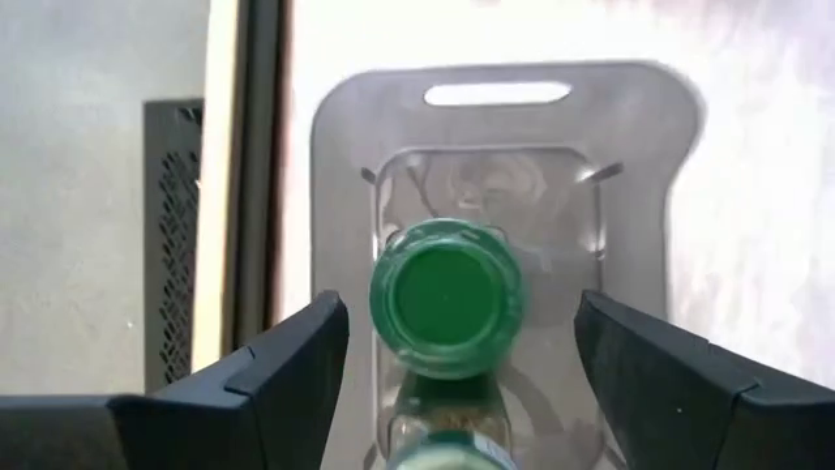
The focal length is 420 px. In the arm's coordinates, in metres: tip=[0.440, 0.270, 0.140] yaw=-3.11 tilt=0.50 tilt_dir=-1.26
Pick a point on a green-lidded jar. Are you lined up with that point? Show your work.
Green-lidded jar: pixel (445, 299)
Spot straight below the gripper: (462, 311)
Error right in the picture ≈ -0.004 m
Error up in the picture ≈ 0.003 m
Picture right, in the arm's axes = (cos(yaw), sin(yaw)) = (cos(-3.11), sin(-3.11)) = (-1.000, -0.032)
Picture up, in the arm's axes = (-sin(yaw), cos(yaw)) = (0.032, -1.000)
Move = error right × picture right + error up × picture up = -0.004 × (-1.000, -0.032) + 0.003 × (0.032, -1.000) = (0.004, -0.003) m
Target = tip + move = (0.440, 0.270) + (0.004, -0.003) = (0.444, 0.267) m
Distance to move = √(0.004² + (-0.003)²) = 0.005 m
Lined up (within 0.02 m)? 0.005 < 0.02, so yes
